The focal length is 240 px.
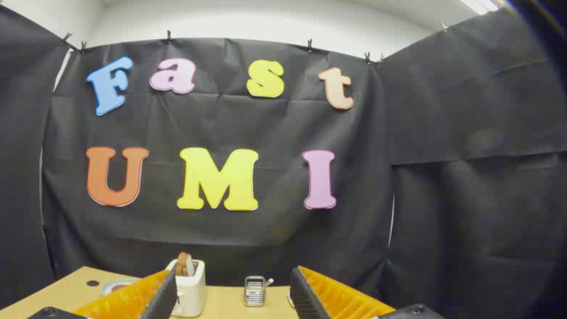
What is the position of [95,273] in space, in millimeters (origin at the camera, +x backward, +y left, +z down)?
(-678, 801, 573)

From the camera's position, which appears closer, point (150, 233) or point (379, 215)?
point (150, 233)

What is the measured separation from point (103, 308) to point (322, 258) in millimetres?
1096

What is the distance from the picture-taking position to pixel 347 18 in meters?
1.464

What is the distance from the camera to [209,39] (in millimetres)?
1156

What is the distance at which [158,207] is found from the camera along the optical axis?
897 mm

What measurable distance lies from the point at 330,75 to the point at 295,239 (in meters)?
1.003

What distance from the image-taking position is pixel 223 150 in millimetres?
1032

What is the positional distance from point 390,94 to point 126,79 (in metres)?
1.450

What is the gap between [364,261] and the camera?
106.5cm

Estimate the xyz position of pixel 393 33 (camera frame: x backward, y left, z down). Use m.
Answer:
(-1.527, -0.977, -1.191)

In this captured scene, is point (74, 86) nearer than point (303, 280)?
No

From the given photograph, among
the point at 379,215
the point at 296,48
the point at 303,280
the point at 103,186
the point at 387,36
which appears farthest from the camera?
the point at 387,36

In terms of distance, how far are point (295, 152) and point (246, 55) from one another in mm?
667

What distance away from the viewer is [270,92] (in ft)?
3.791

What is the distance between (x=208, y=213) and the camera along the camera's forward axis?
3.089 ft

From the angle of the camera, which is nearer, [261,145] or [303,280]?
[303,280]

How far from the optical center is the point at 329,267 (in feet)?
3.356

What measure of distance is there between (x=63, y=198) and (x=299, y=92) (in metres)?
1.353

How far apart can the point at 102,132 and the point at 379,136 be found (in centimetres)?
142.9

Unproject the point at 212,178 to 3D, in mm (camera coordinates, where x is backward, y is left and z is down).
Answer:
(-986, 302, 91)

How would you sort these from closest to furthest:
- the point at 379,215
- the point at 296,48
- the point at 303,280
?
the point at 303,280, the point at 379,215, the point at 296,48

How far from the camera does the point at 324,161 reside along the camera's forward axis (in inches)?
43.77
